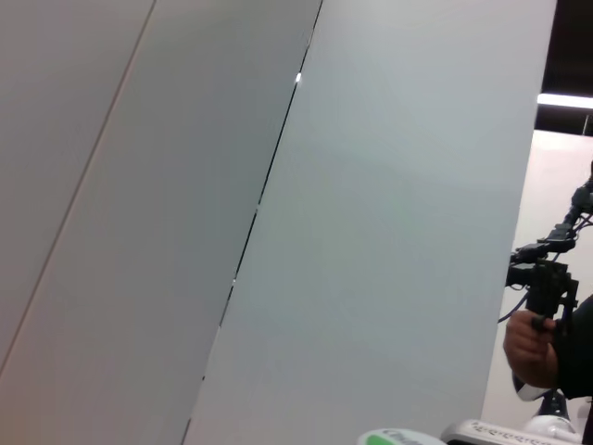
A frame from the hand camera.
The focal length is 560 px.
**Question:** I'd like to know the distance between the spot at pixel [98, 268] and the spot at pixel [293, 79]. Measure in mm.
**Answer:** 512 millimeters

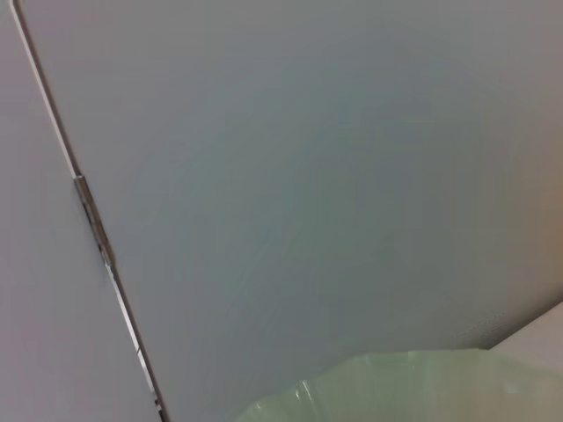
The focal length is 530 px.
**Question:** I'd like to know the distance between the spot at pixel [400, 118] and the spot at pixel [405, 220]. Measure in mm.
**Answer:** 65 millimeters

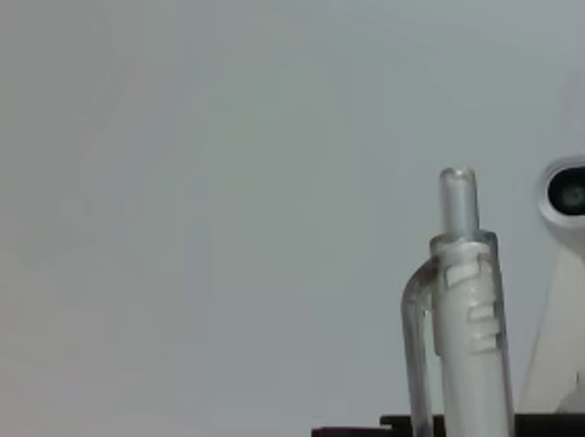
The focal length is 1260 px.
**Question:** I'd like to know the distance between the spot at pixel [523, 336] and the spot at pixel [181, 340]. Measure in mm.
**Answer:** 218 millimeters

